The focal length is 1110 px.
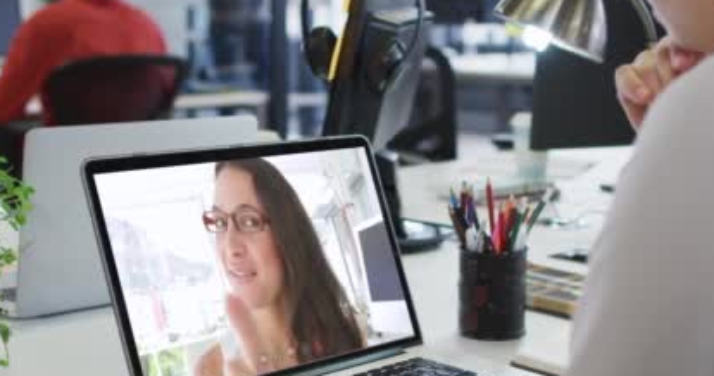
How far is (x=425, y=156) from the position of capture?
325 cm

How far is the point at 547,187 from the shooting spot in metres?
2.24

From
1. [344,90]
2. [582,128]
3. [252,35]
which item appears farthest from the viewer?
[252,35]

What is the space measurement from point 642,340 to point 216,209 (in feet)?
2.11

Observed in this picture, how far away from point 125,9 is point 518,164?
2.10 meters

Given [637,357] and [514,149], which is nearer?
[637,357]

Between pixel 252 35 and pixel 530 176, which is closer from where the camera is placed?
pixel 530 176

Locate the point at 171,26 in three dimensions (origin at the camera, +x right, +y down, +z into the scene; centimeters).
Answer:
(-86, -75, 521)

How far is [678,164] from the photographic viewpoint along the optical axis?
23.8 inches

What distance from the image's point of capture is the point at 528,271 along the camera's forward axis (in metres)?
1.59

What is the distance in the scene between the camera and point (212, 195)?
1190 mm

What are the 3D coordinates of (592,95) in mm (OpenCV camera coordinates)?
(429, -168, 1996)

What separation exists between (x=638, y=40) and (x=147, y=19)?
95.7 inches

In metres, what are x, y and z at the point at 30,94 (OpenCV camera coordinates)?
(-1.13, -0.33, 3.91)

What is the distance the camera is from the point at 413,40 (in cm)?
179

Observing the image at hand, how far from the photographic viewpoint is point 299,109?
21.8ft

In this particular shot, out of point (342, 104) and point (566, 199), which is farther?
point (566, 199)

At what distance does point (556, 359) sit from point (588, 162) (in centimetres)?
150

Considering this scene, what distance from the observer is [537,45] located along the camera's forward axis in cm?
177

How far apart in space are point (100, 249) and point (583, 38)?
0.84 m

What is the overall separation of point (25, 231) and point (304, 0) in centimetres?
64

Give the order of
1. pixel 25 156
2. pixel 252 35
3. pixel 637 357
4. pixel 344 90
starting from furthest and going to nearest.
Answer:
pixel 252 35, pixel 344 90, pixel 25 156, pixel 637 357

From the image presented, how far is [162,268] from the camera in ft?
3.71
